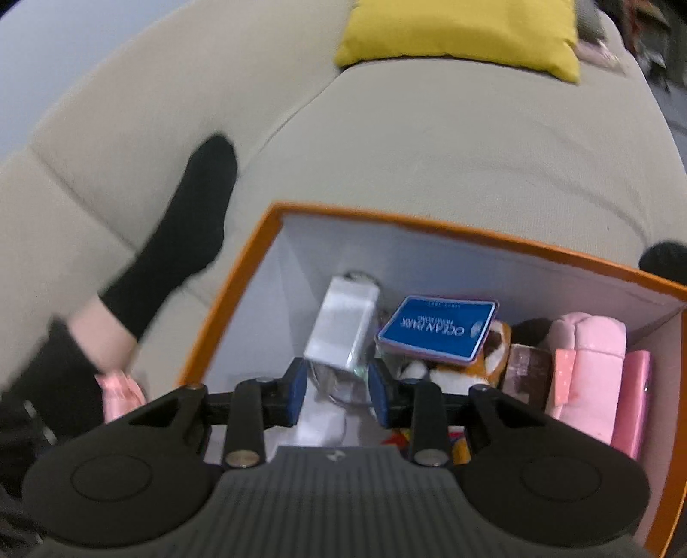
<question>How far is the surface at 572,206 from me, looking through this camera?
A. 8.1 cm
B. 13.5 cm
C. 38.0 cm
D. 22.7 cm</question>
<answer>D</answer>
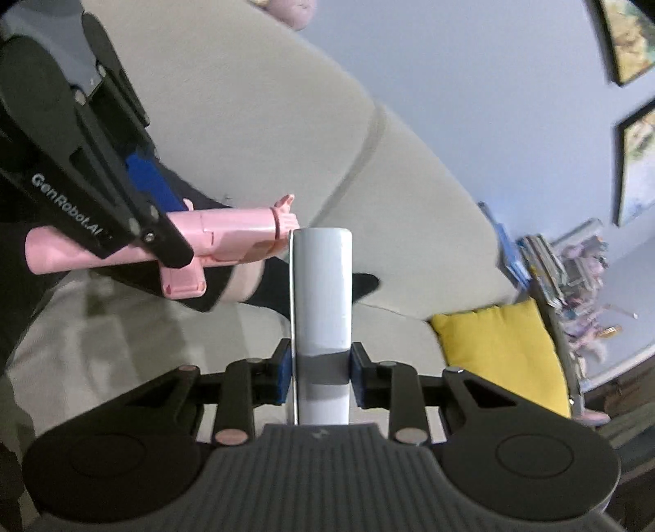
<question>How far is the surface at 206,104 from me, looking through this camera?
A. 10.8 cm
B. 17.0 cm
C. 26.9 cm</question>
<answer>C</answer>
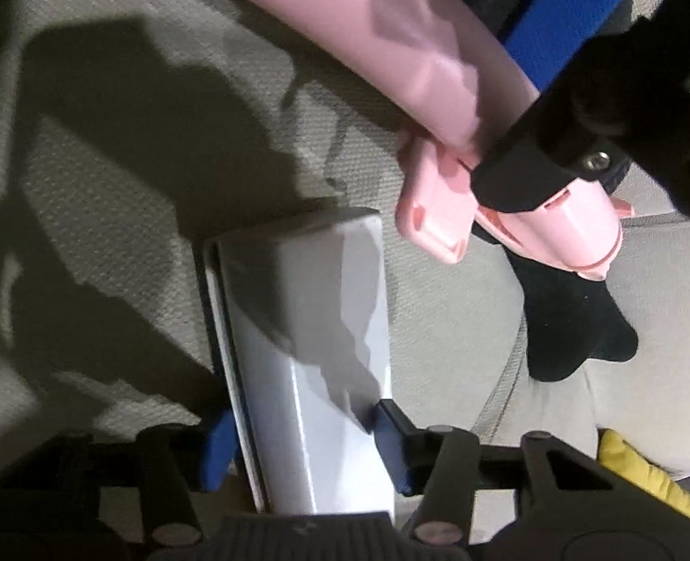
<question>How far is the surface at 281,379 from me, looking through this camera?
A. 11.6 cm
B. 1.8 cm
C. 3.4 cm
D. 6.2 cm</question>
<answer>A</answer>
